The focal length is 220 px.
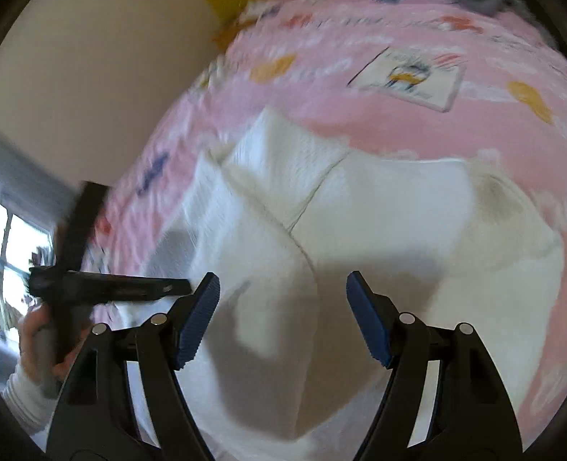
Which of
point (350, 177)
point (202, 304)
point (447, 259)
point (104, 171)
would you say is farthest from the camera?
point (104, 171)

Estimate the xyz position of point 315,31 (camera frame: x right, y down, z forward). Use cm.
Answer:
(9.1, -55.8, 42.7)

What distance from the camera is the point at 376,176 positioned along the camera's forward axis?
0.194m

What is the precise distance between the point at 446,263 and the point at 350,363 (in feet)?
0.379

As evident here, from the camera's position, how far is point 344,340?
6.33 inches

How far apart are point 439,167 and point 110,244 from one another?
57.7cm

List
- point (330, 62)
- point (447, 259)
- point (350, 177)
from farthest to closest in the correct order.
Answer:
1. point (330, 62)
2. point (350, 177)
3. point (447, 259)

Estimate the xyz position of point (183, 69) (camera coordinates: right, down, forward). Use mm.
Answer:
(-692, -1091, 1101)

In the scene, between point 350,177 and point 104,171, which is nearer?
point 350,177

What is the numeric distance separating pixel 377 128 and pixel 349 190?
0.099 meters

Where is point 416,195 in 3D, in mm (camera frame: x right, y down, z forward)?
(121, -31, 174)

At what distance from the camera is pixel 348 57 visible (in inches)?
12.48

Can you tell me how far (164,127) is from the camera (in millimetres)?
494

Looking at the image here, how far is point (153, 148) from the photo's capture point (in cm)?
46.5

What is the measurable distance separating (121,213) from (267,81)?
429 millimetres

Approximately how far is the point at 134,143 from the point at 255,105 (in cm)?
117.1

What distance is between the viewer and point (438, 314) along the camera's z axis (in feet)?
0.450

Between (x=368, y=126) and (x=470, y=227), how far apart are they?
0.545 feet

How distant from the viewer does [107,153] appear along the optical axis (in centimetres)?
94.2

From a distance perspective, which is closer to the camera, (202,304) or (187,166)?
(202,304)

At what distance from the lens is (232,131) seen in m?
0.339

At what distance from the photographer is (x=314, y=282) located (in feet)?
0.611

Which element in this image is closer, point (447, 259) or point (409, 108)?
point (447, 259)
